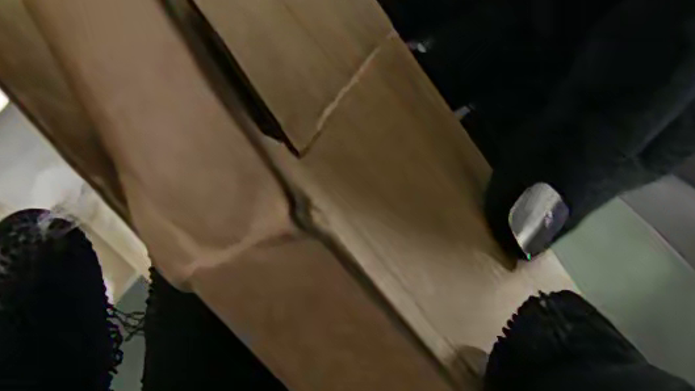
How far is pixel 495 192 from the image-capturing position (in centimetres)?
16.6

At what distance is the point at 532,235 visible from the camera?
0.162 metres

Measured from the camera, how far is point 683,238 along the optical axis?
3.748 feet

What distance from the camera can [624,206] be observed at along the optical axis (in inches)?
43.79

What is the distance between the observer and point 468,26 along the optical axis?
228 mm

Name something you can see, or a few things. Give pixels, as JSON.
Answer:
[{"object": "folded cardboard", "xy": [269, 185]}]

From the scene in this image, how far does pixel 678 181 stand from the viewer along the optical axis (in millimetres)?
1191

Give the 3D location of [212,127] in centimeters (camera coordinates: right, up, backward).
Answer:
(-1.3, 0.6, -6.9)

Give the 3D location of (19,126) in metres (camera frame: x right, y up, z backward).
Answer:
(-0.338, 0.069, -0.758)

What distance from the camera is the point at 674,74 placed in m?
0.165

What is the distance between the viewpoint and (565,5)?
0.208 metres
